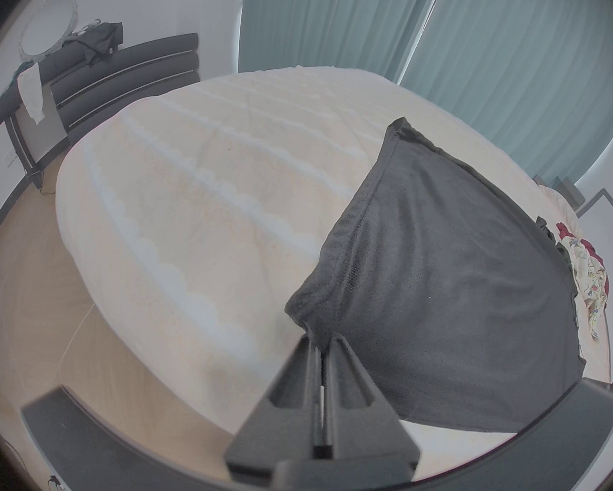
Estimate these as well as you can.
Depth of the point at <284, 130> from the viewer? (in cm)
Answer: 21.9
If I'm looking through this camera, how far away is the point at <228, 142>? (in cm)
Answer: 18.7
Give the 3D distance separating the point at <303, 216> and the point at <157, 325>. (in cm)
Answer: 12.5
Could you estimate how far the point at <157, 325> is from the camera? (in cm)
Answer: 9.0
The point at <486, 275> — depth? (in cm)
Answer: 13.2
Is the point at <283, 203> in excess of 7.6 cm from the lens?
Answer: Yes
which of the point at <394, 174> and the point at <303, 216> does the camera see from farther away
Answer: point at <394, 174>
